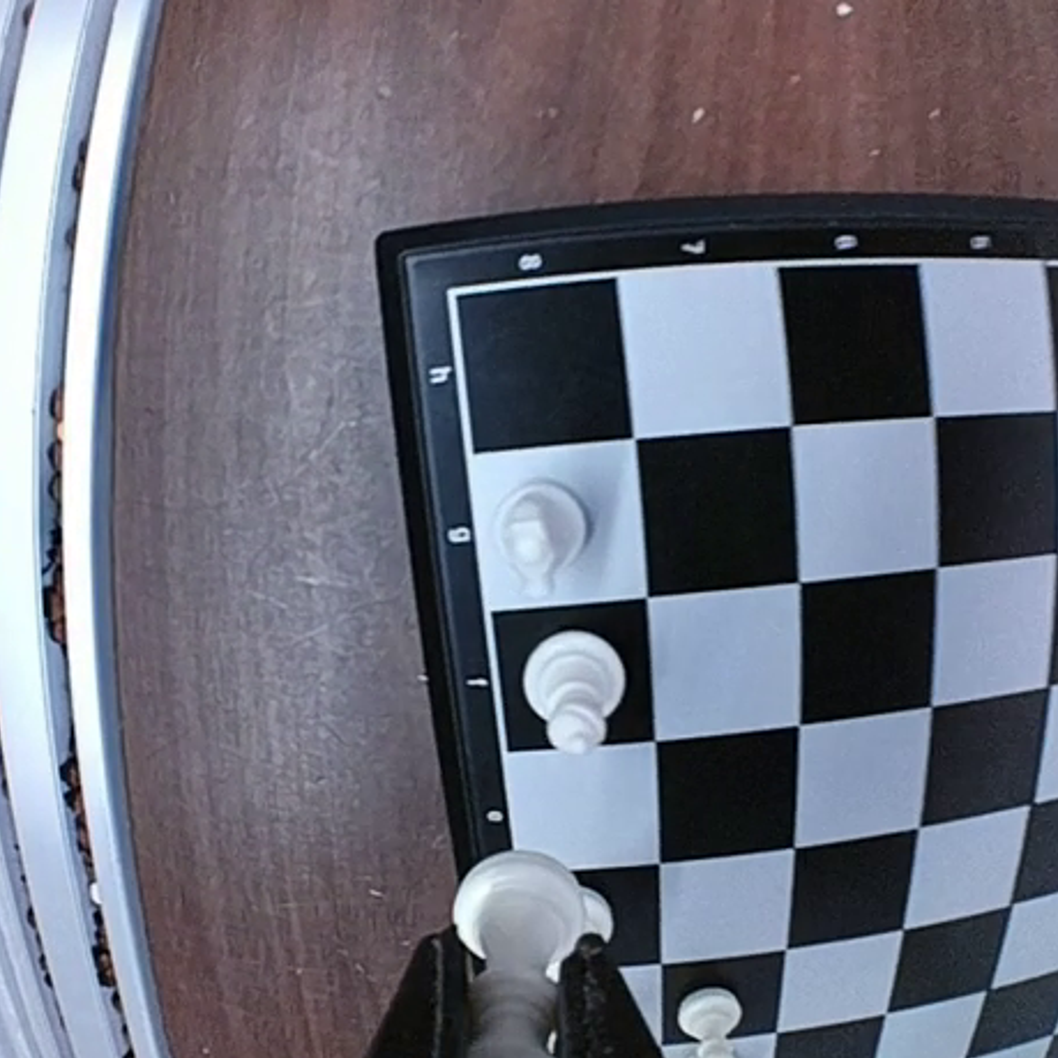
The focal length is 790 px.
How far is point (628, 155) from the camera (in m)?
0.152
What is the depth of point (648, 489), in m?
0.149
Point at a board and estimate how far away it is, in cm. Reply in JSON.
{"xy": [893, 450], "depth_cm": 14.3}
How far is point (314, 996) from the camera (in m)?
0.203
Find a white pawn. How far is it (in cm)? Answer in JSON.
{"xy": [575, 669], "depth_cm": 15.0}
